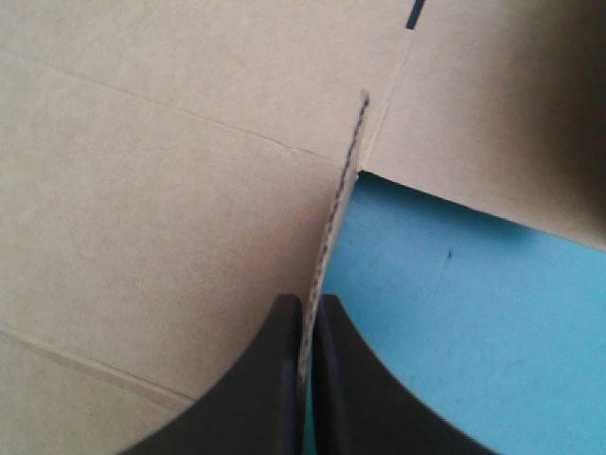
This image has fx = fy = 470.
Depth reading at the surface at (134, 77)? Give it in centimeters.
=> roughly 21.5 cm
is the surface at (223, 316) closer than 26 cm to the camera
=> yes
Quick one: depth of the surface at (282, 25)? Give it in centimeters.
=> roughly 21.7 cm
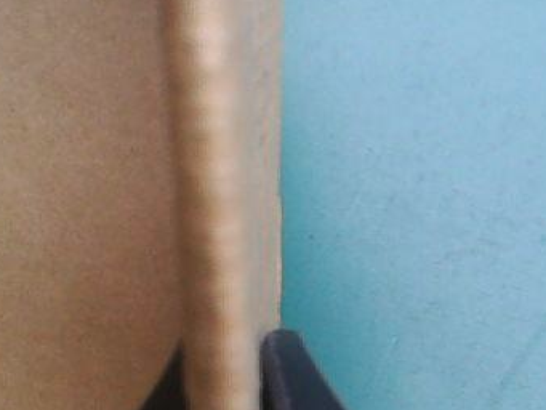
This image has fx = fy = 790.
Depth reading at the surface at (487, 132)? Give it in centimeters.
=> roughly 30.5 cm
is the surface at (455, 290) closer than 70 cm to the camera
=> yes
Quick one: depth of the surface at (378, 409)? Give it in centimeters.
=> roughly 30.4 cm
